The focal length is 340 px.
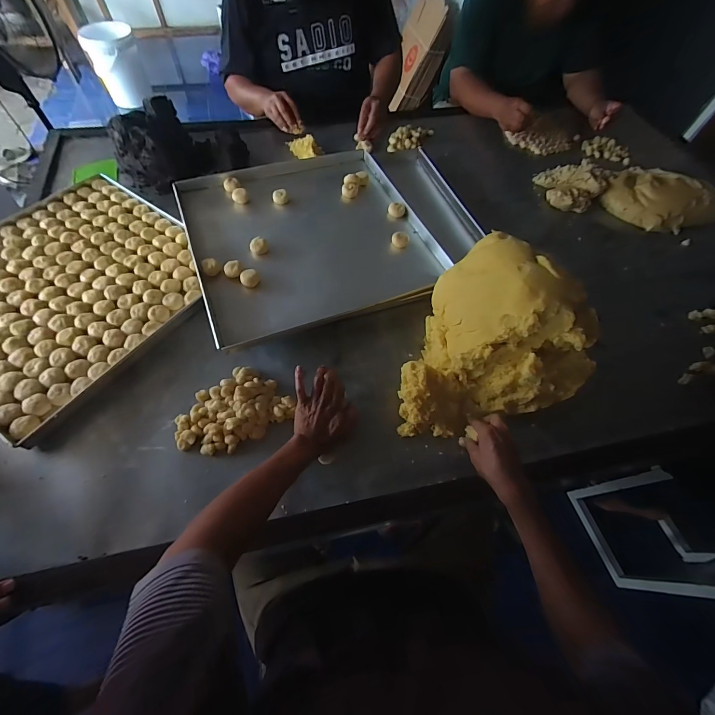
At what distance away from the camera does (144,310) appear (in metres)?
0.69

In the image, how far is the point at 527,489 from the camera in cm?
49.0

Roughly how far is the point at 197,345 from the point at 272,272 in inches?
8.47

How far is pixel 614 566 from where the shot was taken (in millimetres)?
1070

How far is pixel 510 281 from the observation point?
52.2cm

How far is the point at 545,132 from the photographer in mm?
1097

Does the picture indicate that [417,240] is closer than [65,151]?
Yes

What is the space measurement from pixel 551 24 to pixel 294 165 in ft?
3.07

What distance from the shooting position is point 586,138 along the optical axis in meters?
1.10

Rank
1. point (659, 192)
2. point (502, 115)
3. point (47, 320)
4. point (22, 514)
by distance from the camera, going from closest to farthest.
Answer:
point (22, 514), point (47, 320), point (659, 192), point (502, 115)

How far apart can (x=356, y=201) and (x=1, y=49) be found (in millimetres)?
1349

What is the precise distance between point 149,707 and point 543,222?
3.720 ft

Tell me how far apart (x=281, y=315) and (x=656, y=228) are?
102.4cm

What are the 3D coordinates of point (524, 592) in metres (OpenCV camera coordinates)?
(0.274, 0.384, 0.563)

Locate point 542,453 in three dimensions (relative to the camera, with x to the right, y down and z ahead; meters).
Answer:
(0.319, 0.166, 0.593)

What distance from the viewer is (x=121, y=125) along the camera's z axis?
841 millimetres

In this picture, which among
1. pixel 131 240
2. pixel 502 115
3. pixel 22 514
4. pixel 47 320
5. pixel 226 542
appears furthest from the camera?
pixel 502 115

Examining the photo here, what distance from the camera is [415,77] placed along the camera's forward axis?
2.21 m

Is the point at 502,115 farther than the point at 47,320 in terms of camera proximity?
Yes

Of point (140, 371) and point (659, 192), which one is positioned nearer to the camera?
point (140, 371)

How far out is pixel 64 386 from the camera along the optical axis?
59.9 centimetres

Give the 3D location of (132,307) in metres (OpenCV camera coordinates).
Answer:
(-0.449, -0.100, 0.688)

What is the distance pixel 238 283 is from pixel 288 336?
16.4 centimetres
